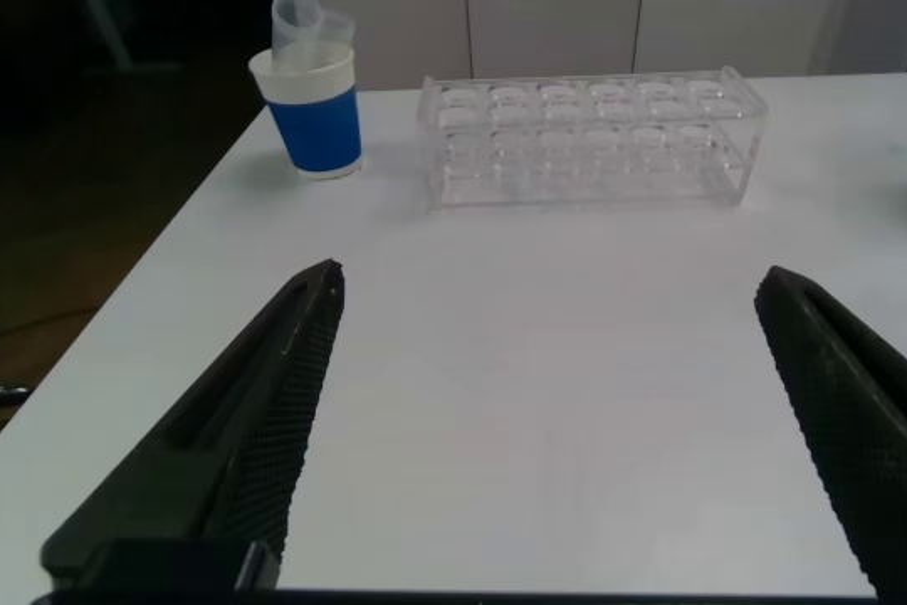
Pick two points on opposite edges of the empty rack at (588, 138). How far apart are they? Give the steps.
True span ≈ 9.6 cm
Edge pixels: (588, 76), (590, 204)
Span in pixels = √((590 - 588)² + (204 - 76)²) = 128 px
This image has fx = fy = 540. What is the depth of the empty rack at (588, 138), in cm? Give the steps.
Distance = focal length · true span / span in pixels = 540 · 9.6 / 128 = 40.5 cm
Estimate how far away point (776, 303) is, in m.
0.111
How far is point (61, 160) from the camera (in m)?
2.200
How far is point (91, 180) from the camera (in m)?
2.074
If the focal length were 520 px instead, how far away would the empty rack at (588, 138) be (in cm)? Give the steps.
Distance = focal length · true span / span in pixels = 520 · 9.6 / 128 = 39.0 cm
